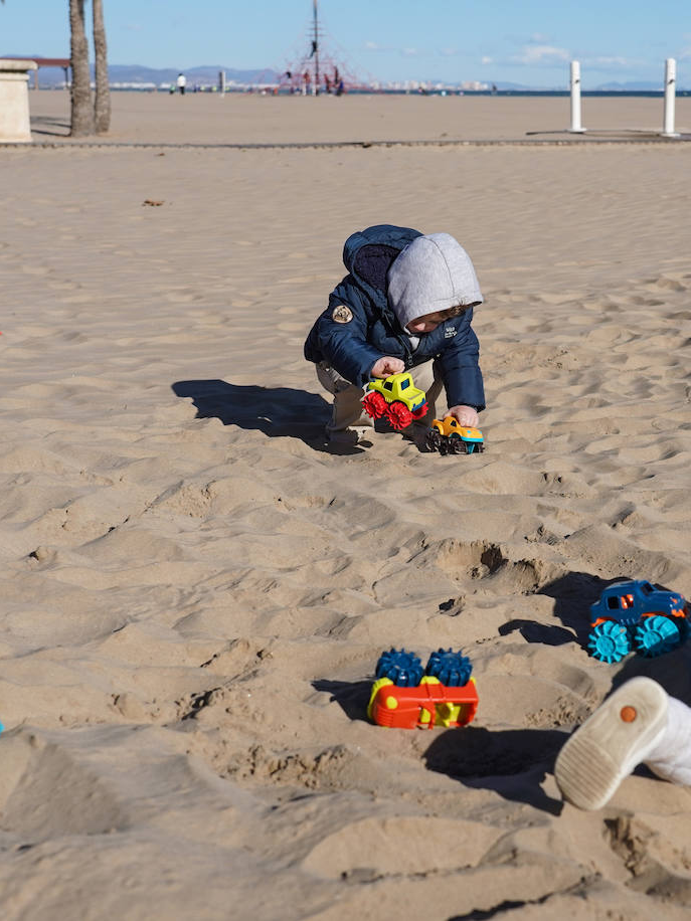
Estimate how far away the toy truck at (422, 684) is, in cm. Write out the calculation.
Opposite edges: (368, 699), (478, 699)
Real span: about 23.6 cm
Apparent span = 478 - 368 = 110 px
Focal length: about 1140 px
Depth = focal length * real span / apparent span = 1140 * 23.6 / 110 = 244.6 cm
